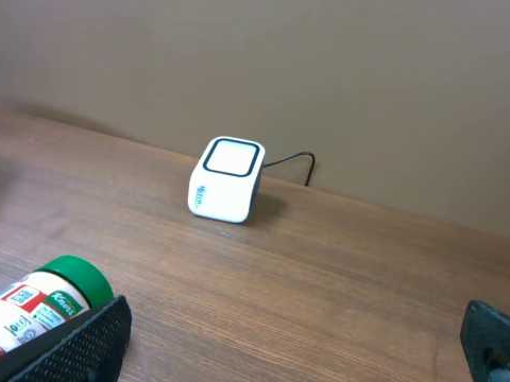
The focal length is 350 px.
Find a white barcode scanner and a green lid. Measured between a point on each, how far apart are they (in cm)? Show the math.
White barcode scanner: pixel (227, 171), depth: about 49.6 cm
Green lid: pixel (69, 266), depth: about 27.4 cm
Difference in the image plane: about 12.2 cm
Depth difference = 49.6 - 27.4 = 22.2 cm
Total distance = sqrt(difference in the image plane^2 + depth difference^2) = sqrt(12.2^2 + 22.2^2) = 25.3 cm
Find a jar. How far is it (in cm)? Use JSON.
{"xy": [67, 288], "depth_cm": 25.8}
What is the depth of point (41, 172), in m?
0.54
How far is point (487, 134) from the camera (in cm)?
54.2
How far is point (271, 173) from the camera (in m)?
0.67
